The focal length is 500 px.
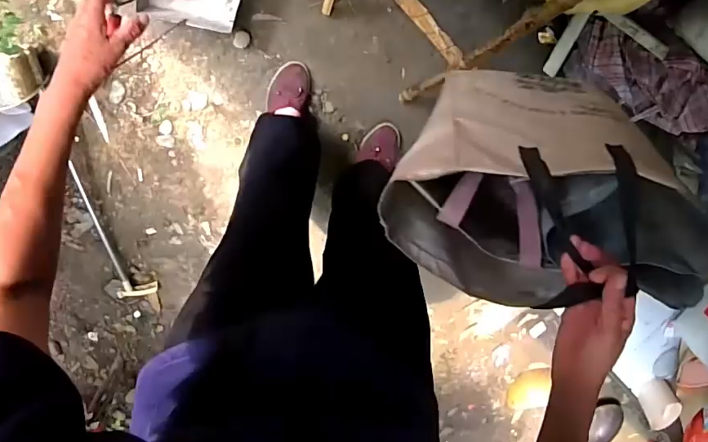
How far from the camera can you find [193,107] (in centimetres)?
115.4

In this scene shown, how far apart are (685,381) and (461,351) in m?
1.104

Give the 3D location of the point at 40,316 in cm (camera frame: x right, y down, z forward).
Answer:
(-23.5, 8.2, 32.7)

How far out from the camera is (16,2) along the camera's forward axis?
94.5 cm

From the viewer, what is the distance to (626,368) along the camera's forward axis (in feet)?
6.515

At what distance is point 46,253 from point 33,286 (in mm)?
35

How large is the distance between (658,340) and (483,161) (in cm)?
193.1

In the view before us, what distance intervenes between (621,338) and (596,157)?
19.4cm

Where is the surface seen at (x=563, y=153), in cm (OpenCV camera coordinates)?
(23.3, -6.6, 51.6)

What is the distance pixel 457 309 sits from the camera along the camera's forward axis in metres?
1.687

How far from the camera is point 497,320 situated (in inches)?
70.96

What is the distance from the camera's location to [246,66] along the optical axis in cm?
111.6

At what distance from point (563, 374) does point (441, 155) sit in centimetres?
25.4

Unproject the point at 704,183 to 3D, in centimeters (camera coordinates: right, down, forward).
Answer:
(103.7, -6.5, 120.9)

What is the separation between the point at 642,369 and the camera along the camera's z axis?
1934mm

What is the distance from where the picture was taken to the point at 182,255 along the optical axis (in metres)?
1.324

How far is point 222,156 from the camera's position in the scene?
3.958 feet
